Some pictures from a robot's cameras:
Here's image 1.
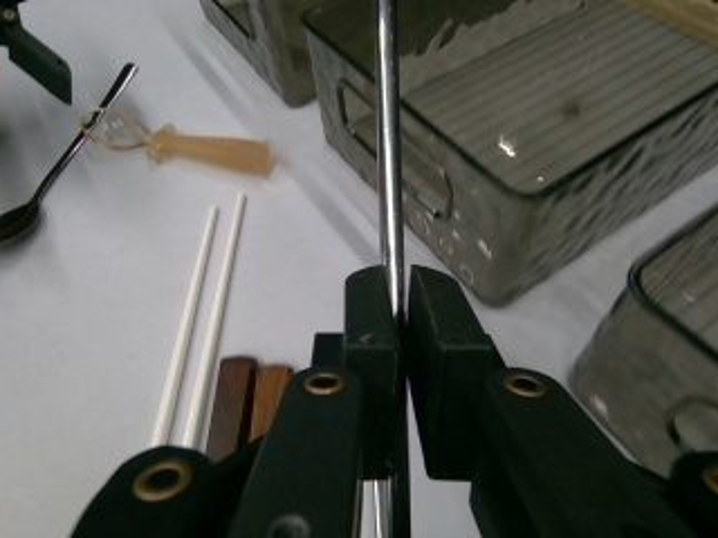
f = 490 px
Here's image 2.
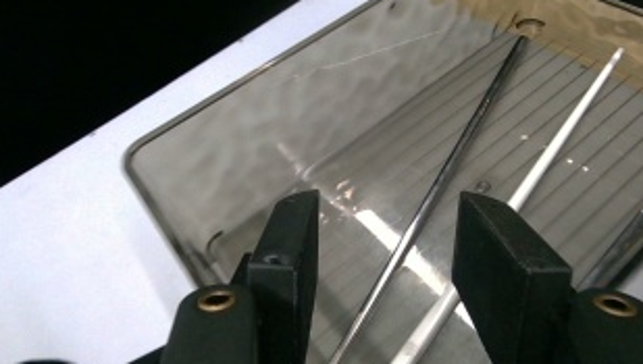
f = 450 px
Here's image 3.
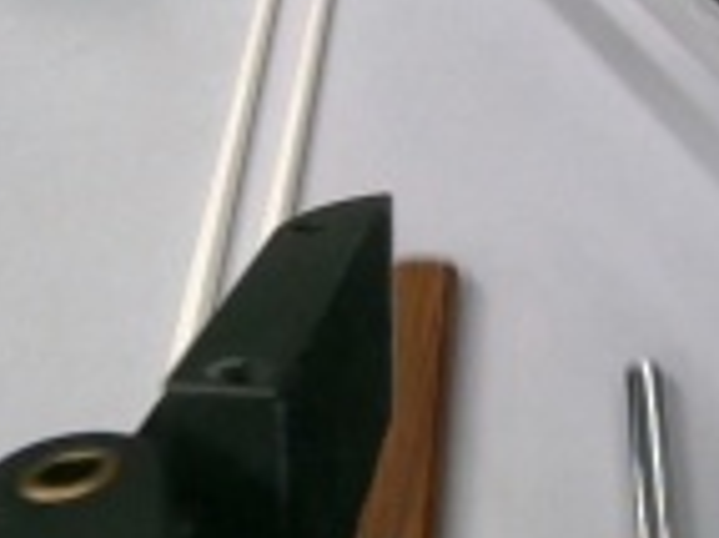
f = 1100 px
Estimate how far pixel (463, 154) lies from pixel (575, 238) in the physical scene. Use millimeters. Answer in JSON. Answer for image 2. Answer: {"value_mm": 69}
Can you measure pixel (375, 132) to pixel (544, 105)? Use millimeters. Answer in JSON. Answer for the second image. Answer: {"value_mm": 96}
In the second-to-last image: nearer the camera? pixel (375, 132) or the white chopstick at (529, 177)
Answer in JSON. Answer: {"value": "white chopstick at (529, 177)"}
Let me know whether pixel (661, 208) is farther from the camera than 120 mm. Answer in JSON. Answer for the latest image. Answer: {"value": true}
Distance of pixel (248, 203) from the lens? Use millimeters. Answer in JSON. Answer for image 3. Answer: {"value_mm": 248}
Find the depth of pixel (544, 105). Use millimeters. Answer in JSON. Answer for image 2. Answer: {"value_mm": 249}
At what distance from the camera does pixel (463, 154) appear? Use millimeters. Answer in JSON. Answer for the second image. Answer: {"value_mm": 239}
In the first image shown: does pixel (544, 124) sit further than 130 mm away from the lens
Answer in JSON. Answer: {"value": true}
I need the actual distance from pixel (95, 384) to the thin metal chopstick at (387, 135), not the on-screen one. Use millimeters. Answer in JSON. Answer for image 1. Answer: {"value_mm": 181}
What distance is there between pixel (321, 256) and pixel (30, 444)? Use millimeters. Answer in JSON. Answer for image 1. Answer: {"value_mm": 153}
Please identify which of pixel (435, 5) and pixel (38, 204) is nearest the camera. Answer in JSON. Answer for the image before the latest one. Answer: {"value": "pixel (435, 5)"}
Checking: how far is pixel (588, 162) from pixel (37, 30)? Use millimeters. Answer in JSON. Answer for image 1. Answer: {"value_mm": 452}
